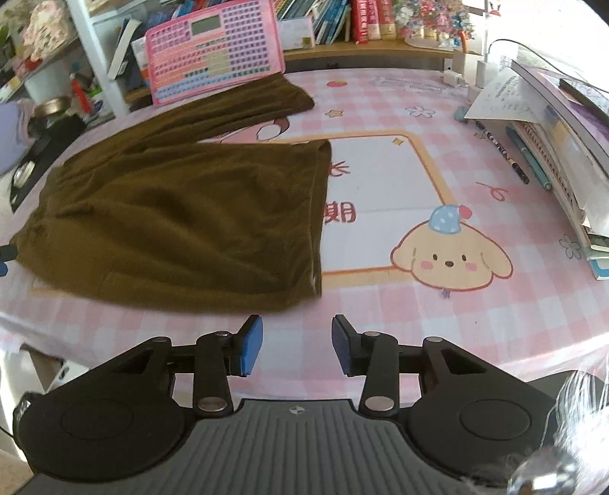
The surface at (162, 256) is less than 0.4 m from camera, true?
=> yes
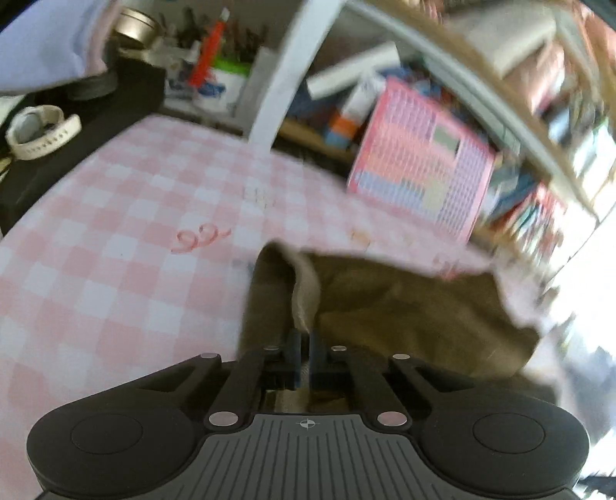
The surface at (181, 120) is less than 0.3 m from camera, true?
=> no
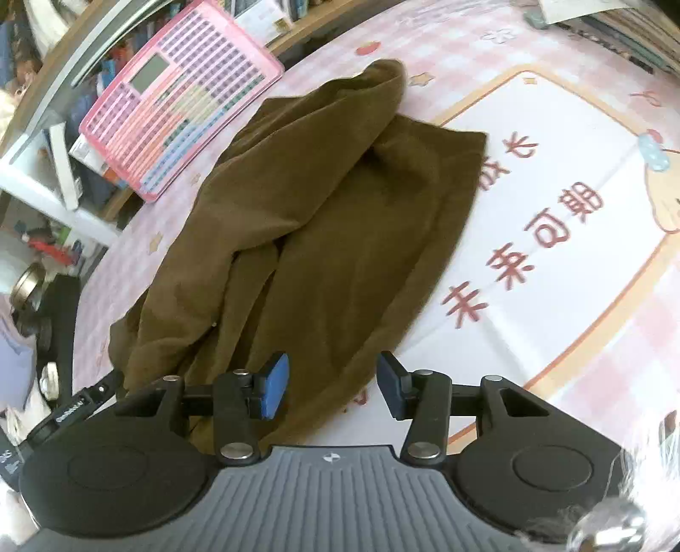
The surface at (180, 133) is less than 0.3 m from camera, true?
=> no
